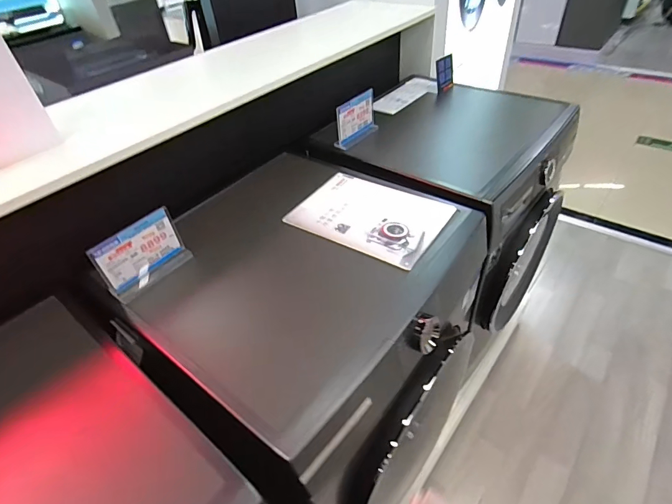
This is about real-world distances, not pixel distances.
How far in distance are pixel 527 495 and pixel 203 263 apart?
1.26 meters

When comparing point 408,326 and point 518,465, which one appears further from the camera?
point 518,465

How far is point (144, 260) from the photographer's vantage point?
72.1cm

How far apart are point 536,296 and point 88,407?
178.4 centimetres

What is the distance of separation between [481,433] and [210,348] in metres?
0.99

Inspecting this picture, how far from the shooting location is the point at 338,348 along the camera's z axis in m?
1.12

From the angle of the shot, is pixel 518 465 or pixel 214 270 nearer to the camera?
pixel 214 270

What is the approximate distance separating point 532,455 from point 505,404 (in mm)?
176

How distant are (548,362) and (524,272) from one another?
521 mm

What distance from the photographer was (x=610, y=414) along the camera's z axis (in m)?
1.43

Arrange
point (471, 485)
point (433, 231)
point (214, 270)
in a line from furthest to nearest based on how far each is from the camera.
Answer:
point (471, 485)
point (214, 270)
point (433, 231)

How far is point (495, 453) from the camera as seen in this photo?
52.96 inches

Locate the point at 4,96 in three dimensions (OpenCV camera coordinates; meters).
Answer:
(-0.534, -0.251, 0.632)

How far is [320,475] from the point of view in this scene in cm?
54.7

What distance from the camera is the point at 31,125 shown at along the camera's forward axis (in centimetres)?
67.9

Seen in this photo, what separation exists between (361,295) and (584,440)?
1006mm

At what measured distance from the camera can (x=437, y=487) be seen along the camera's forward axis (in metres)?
1.27

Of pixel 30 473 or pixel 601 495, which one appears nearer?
pixel 30 473

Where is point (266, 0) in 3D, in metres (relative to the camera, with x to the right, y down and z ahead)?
(-0.258, -0.933, 1.458)

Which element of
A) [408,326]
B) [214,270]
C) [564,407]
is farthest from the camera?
[564,407]

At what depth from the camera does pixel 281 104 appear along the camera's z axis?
134.4 cm

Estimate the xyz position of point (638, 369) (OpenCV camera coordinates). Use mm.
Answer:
(1158, 449, 1501)

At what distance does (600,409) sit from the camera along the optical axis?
4.730 ft
